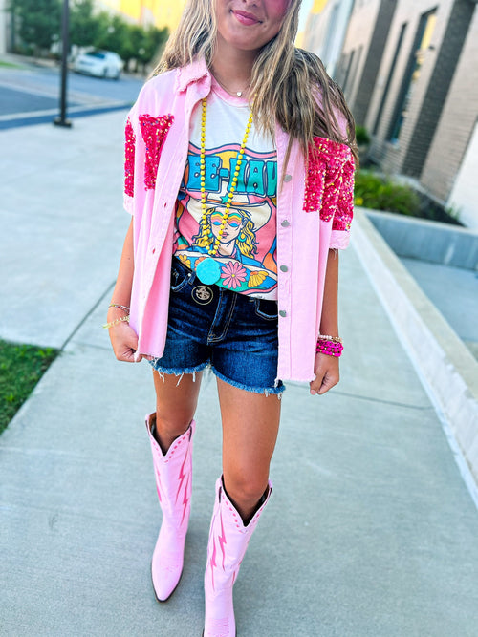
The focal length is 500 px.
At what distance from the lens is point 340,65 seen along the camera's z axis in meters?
21.9

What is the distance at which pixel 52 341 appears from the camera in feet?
10.0

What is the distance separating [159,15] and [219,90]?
239 ft

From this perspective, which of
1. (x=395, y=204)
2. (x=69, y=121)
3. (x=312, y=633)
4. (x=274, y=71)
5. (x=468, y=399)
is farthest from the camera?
(x=69, y=121)

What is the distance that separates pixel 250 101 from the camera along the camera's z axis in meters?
1.29

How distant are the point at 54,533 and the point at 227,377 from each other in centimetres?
102

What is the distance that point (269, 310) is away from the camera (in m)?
1.41

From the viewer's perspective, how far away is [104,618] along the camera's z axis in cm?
164

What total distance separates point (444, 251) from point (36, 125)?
8253 mm

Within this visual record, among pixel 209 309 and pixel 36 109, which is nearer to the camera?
pixel 209 309

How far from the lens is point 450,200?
841cm

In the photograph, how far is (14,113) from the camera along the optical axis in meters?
11.1

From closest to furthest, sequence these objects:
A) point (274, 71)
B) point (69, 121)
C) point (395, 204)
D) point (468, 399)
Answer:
point (274, 71) < point (468, 399) < point (395, 204) < point (69, 121)

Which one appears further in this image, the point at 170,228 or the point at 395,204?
the point at 395,204

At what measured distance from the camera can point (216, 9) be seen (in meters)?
1.27

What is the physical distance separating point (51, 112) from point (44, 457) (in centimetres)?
1216

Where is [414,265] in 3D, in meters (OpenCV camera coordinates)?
(2.33, -0.71, 6.59)

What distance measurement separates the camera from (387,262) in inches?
195

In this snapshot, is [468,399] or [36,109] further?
[36,109]

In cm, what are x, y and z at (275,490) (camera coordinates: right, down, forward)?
(17, 80, 229)

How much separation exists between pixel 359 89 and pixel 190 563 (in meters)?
16.9

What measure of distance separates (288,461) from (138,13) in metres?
69.9

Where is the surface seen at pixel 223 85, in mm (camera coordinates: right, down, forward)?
(-43, -632, 1342)
